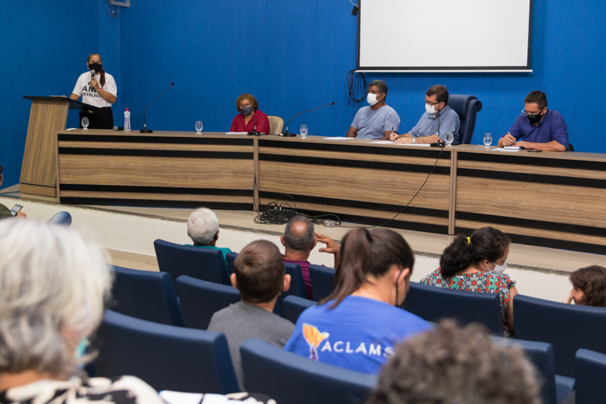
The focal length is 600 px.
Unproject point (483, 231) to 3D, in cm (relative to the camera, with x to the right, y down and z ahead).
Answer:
(75, 12, 253)

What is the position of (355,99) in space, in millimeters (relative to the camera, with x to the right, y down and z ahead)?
(625, -1223, 7203)

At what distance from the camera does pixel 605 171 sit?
13.0ft

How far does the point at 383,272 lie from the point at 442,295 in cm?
74

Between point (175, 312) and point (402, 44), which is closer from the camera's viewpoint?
point (175, 312)

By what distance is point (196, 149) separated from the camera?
551cm

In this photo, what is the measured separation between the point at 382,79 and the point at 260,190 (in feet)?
7.91

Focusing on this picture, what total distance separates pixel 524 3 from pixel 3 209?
5.11 m

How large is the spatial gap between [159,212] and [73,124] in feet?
11.1

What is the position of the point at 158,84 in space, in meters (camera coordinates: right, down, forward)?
(-2.07, -1.69, 8.64)

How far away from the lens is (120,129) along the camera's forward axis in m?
5.79

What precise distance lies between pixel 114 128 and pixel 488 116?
151 inches

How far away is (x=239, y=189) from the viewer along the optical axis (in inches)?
220

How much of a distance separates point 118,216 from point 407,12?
3829mm

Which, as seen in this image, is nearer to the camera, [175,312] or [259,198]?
[175,312]

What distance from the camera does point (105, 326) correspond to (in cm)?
159

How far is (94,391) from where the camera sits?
0.88 m

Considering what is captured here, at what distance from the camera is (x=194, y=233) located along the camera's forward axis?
3178mm

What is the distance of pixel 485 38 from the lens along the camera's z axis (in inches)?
247

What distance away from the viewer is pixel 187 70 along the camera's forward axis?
8.44 meters

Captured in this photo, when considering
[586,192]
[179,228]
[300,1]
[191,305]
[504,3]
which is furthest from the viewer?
[300,1]

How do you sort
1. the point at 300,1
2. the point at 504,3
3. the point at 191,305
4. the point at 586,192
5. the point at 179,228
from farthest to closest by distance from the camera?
the point at 300,1 → the point at 504,3 → the point at 179,228 → the point at 586,192 → the point at 191,305

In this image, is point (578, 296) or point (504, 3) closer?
point (578, 296)
